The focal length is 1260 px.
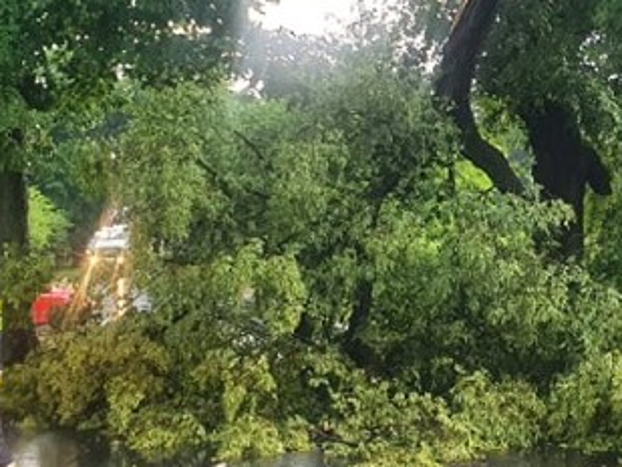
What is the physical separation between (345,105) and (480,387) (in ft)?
11.1

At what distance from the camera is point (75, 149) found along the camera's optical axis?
51.2 ft

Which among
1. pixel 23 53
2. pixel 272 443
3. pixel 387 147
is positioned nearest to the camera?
pixel 272 443

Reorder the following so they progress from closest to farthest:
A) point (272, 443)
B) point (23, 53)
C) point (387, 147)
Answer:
point (272, 443) → point (387, 147) → point (23, 53)

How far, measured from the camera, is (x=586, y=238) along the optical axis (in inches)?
704

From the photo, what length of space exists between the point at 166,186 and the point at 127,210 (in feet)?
2.38

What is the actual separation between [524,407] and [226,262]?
9.72 feet

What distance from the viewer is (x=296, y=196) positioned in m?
11.9

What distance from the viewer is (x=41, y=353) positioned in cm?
1319

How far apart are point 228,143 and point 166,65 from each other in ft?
9.48

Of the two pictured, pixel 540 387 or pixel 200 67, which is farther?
pixel 200 67

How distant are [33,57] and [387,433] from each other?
7.04 m

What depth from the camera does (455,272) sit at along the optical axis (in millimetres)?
11974

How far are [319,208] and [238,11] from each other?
386 cm

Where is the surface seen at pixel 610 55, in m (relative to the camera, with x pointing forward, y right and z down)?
(16.91, 4.11, -2.44)

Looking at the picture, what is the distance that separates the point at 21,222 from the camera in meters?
17.5

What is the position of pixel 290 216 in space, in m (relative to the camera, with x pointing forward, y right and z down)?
(12.05, -0.18, -0.17)

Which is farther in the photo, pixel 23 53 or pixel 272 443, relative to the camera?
pixel 23 53

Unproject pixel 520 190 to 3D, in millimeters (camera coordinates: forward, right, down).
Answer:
(16496, 2767, -569)

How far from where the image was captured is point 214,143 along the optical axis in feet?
40.6

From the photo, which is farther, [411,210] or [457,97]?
[457,97]

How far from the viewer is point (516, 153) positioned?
22.3m

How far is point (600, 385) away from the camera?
10760 mm
